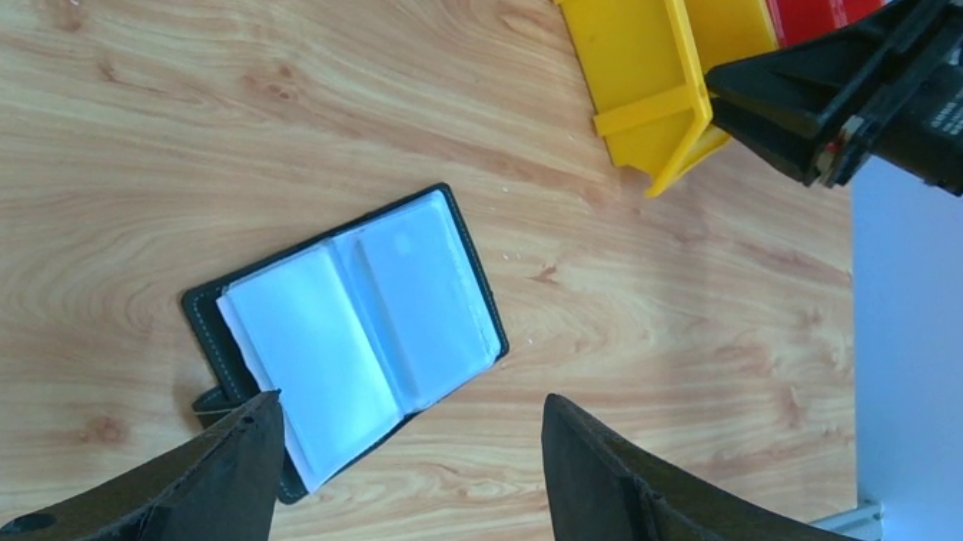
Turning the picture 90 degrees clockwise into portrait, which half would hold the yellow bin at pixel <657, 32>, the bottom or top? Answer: bottom
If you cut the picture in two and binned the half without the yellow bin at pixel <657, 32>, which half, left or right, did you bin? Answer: left
